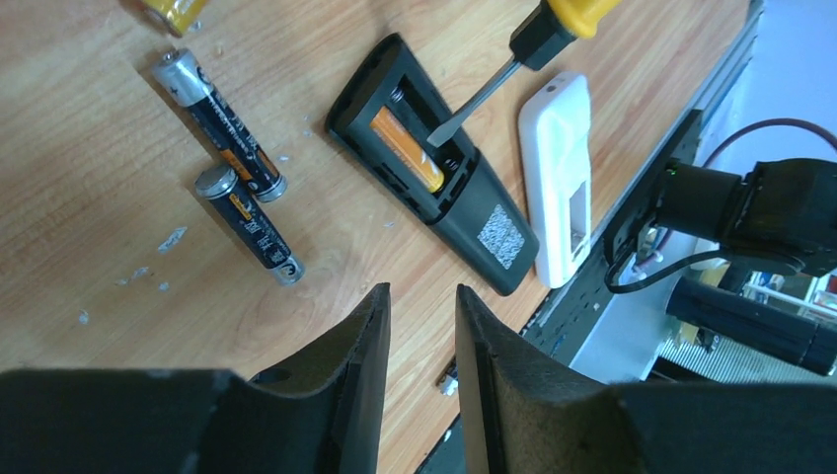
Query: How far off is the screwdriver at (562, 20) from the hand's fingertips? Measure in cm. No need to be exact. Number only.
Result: 9
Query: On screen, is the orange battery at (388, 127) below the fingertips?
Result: no
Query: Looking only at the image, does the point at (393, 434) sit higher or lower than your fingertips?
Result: lower
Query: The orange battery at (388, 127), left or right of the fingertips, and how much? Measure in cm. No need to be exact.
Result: 1 to the left
